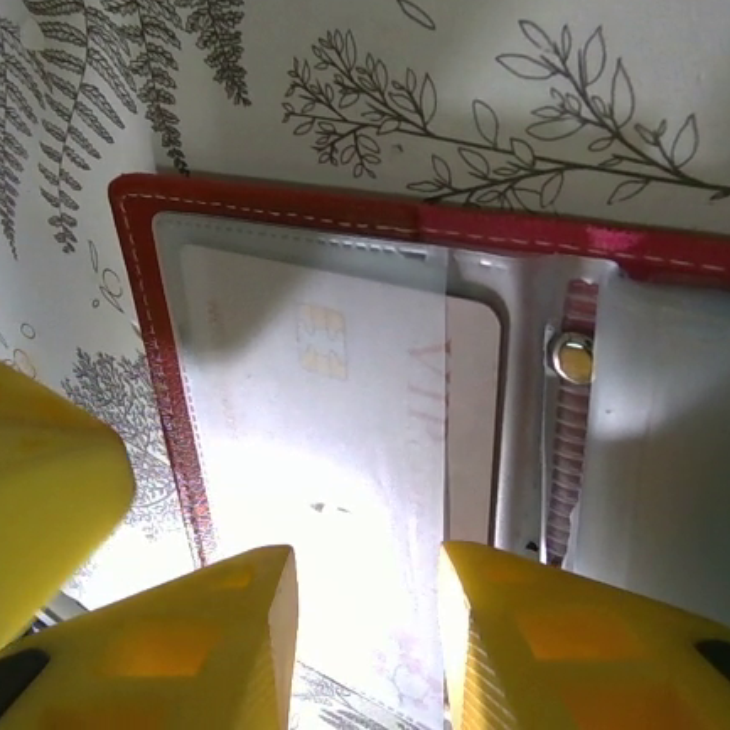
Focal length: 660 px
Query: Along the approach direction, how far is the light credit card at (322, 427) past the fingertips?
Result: Roughly 0.021m
